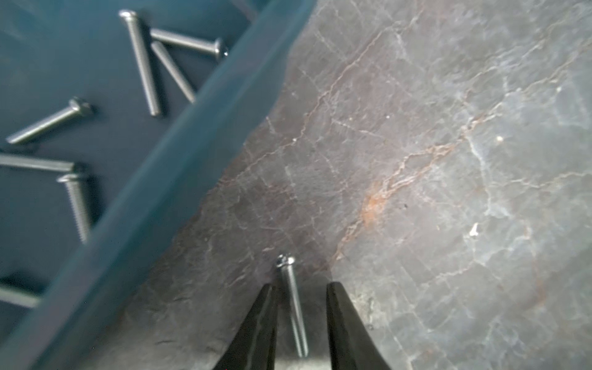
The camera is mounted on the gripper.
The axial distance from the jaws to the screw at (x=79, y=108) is 3 centimetres.
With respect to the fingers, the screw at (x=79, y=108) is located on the left.
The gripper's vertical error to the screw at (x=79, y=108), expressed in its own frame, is 7 centimetres up.
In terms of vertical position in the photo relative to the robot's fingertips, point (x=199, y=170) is further up.
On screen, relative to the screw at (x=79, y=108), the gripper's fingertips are lower.
